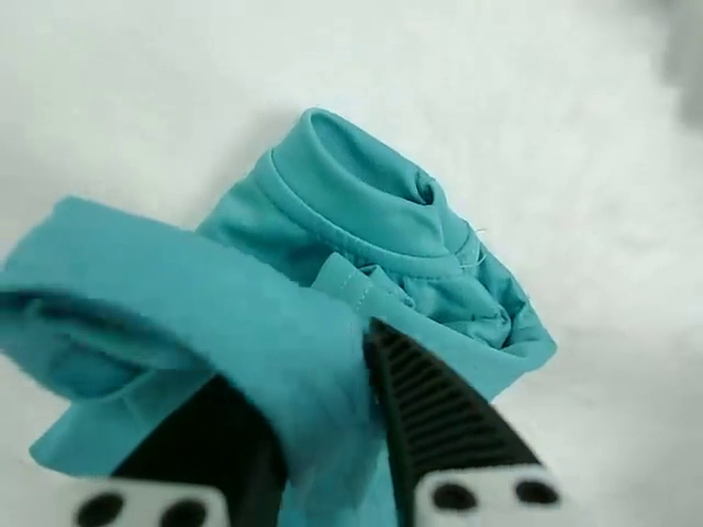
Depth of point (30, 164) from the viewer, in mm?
203 mm

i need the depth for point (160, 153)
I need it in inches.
7.8 in

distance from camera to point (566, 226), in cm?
19.5 cm

